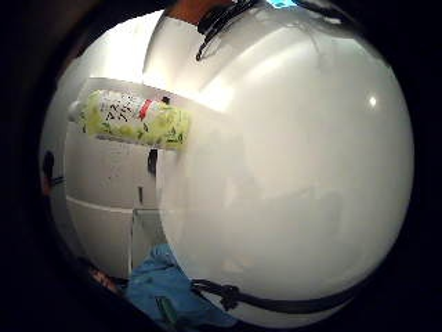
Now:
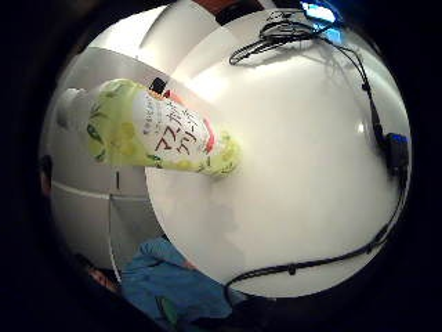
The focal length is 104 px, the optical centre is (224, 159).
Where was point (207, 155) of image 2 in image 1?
[142, 121]
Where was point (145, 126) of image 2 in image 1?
[102, 107]
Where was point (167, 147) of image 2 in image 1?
[112, 117]
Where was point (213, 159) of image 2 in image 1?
[150, 125]
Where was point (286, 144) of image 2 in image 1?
[216, 89]
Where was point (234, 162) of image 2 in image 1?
[177, 128]
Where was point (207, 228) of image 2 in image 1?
[175, 212]
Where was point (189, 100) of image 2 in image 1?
[175, 102]
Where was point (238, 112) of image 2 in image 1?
[193, 91]
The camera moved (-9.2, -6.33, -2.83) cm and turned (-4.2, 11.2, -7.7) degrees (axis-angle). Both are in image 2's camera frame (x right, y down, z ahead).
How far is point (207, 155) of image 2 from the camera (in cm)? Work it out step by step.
Match in image 1: (142, 121)
Lens distortion: too large to triangulate
Estimated depth: about 10.3 cm
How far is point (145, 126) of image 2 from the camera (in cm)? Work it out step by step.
Match in image 1: (102, 107)
Lens distortion: too large to triangulate
Estimated depth: about 5.6 cm
